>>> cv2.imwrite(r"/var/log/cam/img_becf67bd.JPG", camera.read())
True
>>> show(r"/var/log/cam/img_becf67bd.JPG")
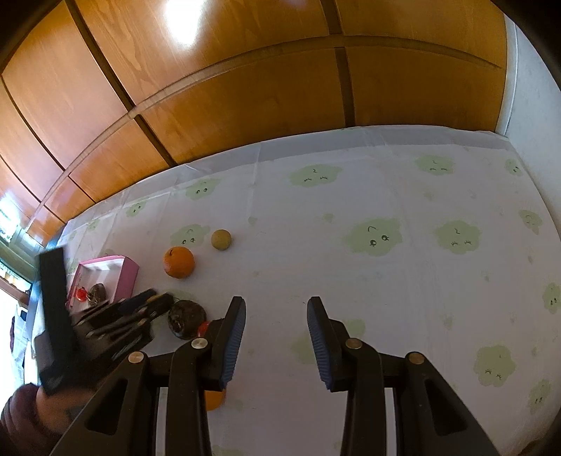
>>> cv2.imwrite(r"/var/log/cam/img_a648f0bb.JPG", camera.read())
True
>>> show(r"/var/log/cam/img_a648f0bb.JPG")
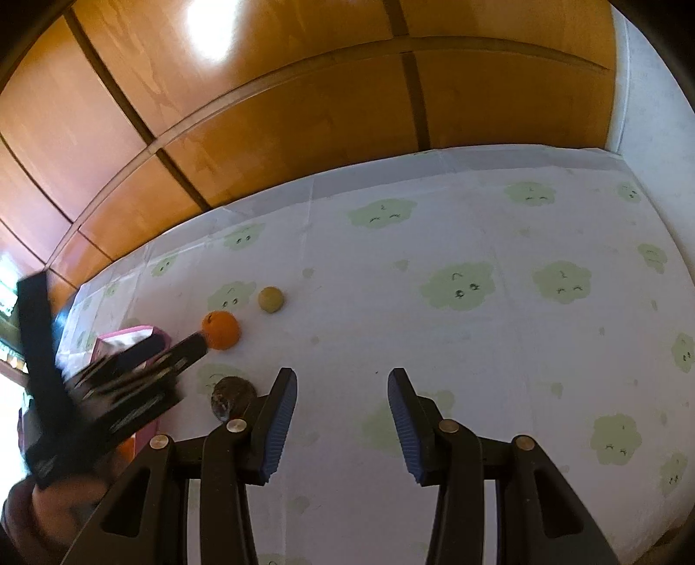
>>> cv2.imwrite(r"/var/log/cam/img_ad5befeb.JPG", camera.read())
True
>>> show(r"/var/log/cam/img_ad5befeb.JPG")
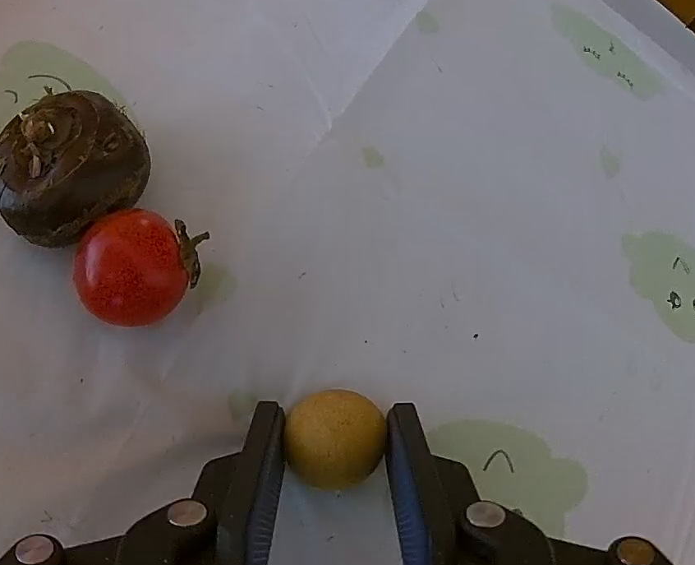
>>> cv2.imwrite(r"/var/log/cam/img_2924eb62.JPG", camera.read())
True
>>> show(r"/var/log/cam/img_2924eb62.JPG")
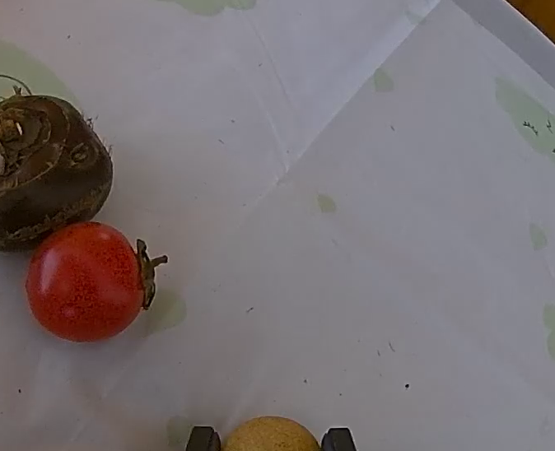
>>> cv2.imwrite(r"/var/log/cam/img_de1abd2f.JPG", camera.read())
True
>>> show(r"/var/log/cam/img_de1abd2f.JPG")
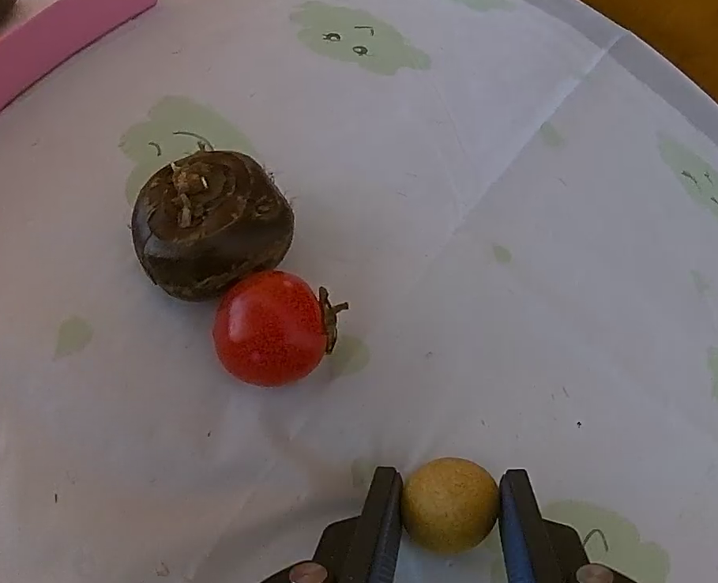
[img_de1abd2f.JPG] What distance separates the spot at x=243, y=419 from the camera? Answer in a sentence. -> In camera coordinates, the spot at x=243, y=419 has a depth of 11.8 cm.
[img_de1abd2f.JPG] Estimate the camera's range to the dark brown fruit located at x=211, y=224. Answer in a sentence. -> By my estimate, the dark brown fruit located at x=211, y=224 is 11.7 cm from the camera.
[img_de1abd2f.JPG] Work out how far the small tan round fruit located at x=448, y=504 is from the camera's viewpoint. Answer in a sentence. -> The camera sees the small tan round fruit located at x=448, y=504 at a depth of 10.0 cm.
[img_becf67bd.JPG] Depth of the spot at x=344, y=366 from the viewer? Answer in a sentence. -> The range from the camera to the spot at x=344, y=366 is 6.8 cm.
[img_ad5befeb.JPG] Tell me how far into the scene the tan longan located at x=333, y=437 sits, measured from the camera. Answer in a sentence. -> Relative to the camera, the tan longan located at x=333, y=437 sits at a depth of 10.7 cm.
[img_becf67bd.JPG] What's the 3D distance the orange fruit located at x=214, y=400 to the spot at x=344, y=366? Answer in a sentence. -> The straight-line distance between the orange fruit located at x=214, y=400 and the spot at x=344, y=366 is 14.5 cm.
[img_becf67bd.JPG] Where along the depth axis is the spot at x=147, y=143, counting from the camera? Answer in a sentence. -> The spot at x=147, y=143 sits 36.6 cm from the camera.
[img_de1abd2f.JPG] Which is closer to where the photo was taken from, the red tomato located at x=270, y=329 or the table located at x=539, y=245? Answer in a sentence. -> Depth-wise, of the red tomato located at x=270, y=329 and the table located at x=539, y=245, the nearer is the red tomato.
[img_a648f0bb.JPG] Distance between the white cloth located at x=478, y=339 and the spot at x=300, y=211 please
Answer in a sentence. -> The straight-line distance between the white cloth located at x=478, y=339 and the spot at x=300, y=211 is 24.8 cm.
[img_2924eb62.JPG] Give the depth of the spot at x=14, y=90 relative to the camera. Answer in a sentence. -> The estimated depth of the spot at x=14, y=90 from the camera is 14.3 cm.
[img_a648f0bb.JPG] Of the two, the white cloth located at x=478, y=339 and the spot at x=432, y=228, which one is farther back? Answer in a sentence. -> When the white cloth located at x=478, y=339 and the spot at x=432, y=228 are compared by camera distance, the farther is the spot at x=432, y=228.
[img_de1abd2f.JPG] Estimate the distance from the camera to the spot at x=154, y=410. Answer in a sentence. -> Seen from the camera, the spot at x=154, y=410 lies at a depth of 11.5 cm.
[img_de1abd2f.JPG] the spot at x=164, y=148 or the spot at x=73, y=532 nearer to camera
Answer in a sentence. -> Of the spot at x=164, y=148 and the spot at x=73, y=532, the shallower in depth is the spot at x=73, y=532.
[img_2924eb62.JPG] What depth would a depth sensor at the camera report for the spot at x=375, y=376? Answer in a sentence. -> The estimated depth of the spot at x=375, y=376 from the camera is 13.9 cm.
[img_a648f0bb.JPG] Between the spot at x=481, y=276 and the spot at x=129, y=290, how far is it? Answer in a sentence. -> The real-world distance between the spot at x=129, y=290 and the spot at x=481, y=276 is approximately 54.0 cm.
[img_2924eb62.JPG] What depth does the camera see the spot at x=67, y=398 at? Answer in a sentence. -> The image puts the spot at x=67, y=398 at a depth of 10.8 cm.
